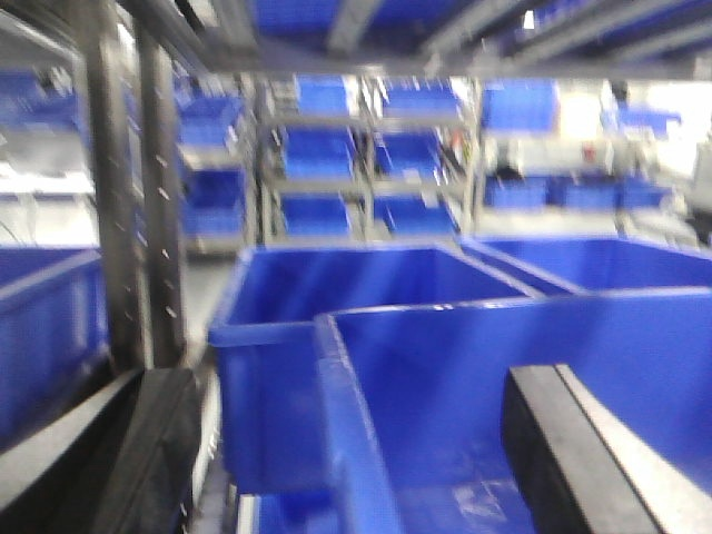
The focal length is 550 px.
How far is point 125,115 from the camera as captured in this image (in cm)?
77.5

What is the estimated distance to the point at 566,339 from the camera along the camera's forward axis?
509mm

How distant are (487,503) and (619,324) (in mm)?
206

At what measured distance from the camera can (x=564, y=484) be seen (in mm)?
86

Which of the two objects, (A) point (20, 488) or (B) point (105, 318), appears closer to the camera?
(A) point (20, 488)

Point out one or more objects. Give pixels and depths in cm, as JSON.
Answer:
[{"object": "dark post", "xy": [112, 200], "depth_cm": 76.5}]

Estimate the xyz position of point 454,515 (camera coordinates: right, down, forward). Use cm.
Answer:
(9.9, 24.0, 48.6)

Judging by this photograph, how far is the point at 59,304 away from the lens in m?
0.783

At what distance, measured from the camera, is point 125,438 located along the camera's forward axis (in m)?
0.098

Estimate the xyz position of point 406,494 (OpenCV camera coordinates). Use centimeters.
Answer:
(6.1, 23.5, 51.5)

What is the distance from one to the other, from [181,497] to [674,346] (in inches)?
21.93

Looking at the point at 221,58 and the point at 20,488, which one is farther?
the point at 221,58

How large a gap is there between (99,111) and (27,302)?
0.870ft

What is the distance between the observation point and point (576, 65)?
3.177 feet

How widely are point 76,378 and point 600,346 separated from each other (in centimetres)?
68.2

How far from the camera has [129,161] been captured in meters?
0.787

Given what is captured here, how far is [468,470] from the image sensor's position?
0.523 meters

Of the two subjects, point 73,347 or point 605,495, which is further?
point 73,347
